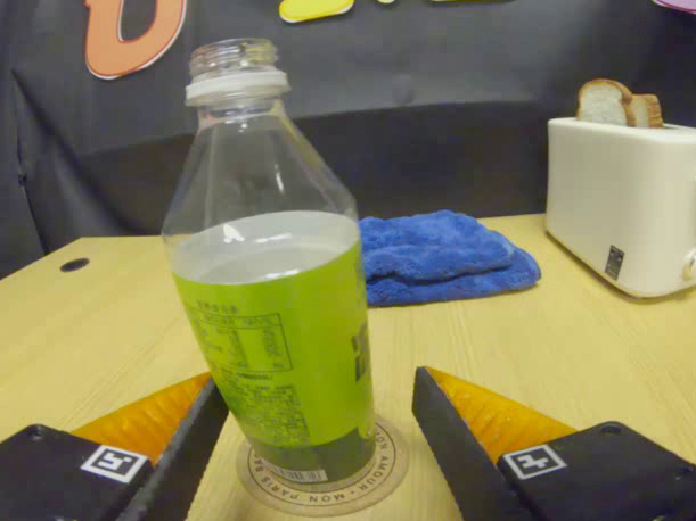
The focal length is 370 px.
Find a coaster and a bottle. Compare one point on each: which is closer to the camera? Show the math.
Coaster: at (351, 494), depth ≈ 12.6 cm
Bottle: at (260, 229), depth ≈ 9.6 cm
Compare the depths: 9.6 < 12.6
Answer: bottle
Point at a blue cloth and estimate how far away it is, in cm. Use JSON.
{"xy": [437, 257], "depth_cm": 33.4}
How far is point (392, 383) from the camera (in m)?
0.22
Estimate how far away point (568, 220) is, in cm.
34.4
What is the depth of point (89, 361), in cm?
24.5
